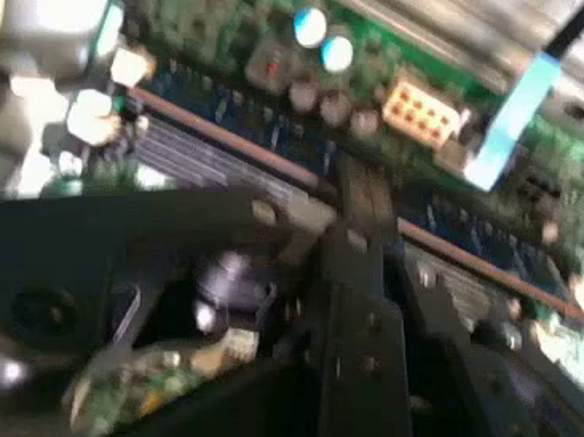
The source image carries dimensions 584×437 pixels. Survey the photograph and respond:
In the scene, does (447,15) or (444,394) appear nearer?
(444,394)

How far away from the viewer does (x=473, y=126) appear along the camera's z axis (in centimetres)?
16.7

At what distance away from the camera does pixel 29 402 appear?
6.9 cm

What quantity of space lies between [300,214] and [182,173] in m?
0.067

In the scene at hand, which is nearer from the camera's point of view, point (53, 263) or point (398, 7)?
point (53, 263)

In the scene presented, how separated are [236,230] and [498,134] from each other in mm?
85

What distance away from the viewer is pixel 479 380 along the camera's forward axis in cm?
8.8

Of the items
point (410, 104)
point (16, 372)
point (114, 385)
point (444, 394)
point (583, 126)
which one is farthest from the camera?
point (114, 385)

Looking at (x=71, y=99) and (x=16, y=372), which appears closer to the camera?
(x=16, y=372)

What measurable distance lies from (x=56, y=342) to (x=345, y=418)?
0.108 ft

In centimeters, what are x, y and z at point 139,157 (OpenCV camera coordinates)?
(-4.4, -1.8, 18.5)

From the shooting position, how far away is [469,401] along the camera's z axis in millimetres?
84

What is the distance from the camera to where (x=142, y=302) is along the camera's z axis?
0.320 ft

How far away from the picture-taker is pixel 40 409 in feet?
0.229

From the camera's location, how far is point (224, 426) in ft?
0.240

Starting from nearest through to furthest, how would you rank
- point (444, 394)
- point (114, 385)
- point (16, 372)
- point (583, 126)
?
point (16, 372) → point (444, 394) → point (583, 126) → point (114, 385)

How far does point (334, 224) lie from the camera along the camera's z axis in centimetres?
12.4

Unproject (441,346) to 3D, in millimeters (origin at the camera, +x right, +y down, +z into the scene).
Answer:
(23, 20, 96)

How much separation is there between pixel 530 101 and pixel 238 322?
0.095 metres

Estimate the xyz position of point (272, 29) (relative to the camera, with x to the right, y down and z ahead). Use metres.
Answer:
(-0.005, -0.050, 0.166)

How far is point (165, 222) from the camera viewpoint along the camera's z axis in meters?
0.097

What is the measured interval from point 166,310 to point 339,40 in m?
0.088

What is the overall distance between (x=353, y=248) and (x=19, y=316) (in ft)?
0.206
